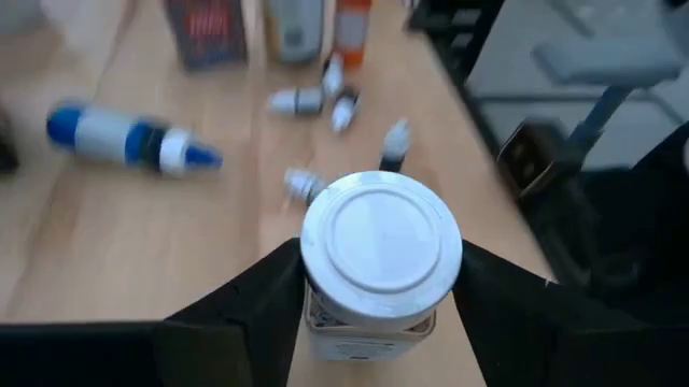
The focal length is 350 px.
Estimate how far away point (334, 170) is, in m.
0.278
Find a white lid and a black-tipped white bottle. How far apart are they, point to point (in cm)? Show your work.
White lid: at (381, 237), depth ≈ 9.8 cm
Black-tipped white bottle: at (398, 139), depth ≈ 24.9 cm
Difference in the image plane ≈ 5.9 cm
Depth difference = 24.9 - 9.8 = 15.1 cm
Straight-line distance = √(difference in the image plane² + depth difference²) = √(5.9² + 15.1²) = 16.2 cm
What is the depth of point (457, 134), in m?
0.322
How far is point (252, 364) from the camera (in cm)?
6.3
